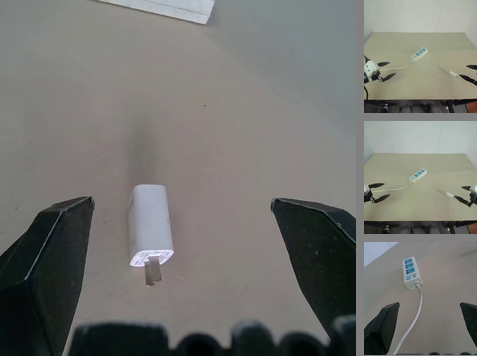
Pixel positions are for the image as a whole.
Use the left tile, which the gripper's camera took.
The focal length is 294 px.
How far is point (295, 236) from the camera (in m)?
0.088
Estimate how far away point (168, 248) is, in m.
0.159
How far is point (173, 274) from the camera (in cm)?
17.6
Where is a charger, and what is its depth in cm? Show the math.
Pixel: (150, 226)
Opposite edges: (129, 236), (171, 234)
Apparent span = √((171 - 129)² + (236 - 234)²) = 42 px
True span ≈ 2.4 cm
Depth = focal length × true span / apparent span = 294 × 2.4 / 42 = 16.8 cm
